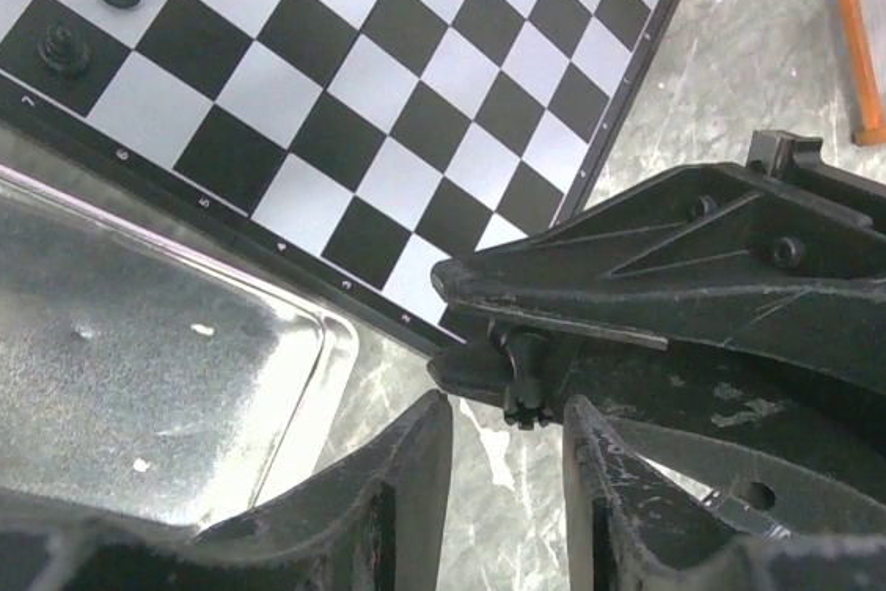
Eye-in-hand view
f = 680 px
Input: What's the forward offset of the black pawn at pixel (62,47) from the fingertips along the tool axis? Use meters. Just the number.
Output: 0.141
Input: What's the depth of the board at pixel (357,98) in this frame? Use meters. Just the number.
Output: 0.297
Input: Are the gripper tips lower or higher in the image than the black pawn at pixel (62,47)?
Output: lower
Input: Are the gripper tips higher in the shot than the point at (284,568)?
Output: yes
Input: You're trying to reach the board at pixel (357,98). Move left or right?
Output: left
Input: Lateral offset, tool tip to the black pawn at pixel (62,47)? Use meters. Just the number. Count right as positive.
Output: -0.161
